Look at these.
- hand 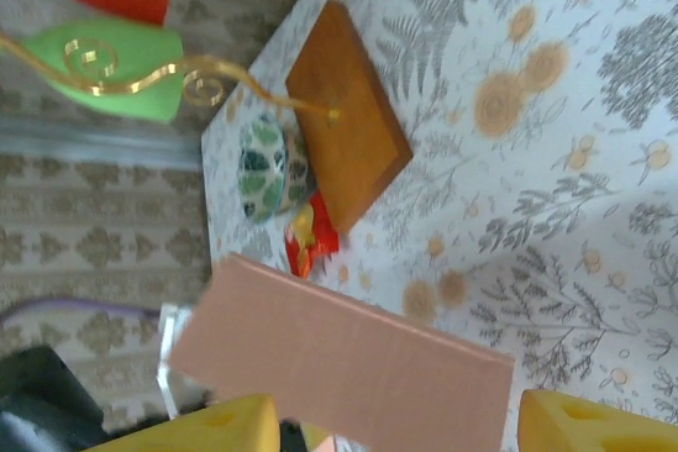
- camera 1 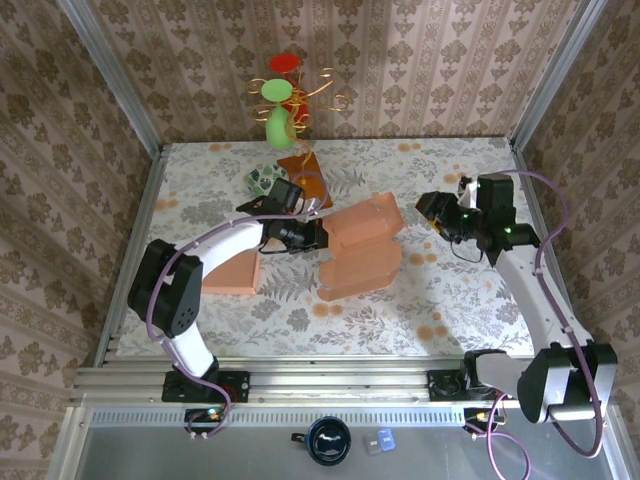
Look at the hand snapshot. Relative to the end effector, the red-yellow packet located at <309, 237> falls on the left.
